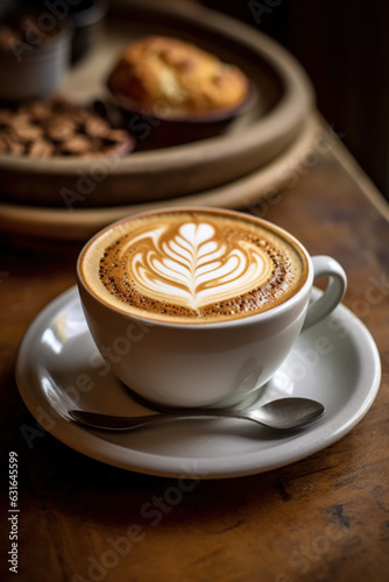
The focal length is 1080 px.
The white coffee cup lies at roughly 16.7 inches from the camera.
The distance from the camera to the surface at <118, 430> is 17.2 inches.
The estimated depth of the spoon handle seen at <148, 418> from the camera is 17.3 inches.
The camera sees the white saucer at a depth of 17.2 inches.
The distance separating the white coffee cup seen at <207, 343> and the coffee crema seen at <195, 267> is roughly 2.2 inches.
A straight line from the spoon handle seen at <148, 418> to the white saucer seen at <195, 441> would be 0.8 inches long.
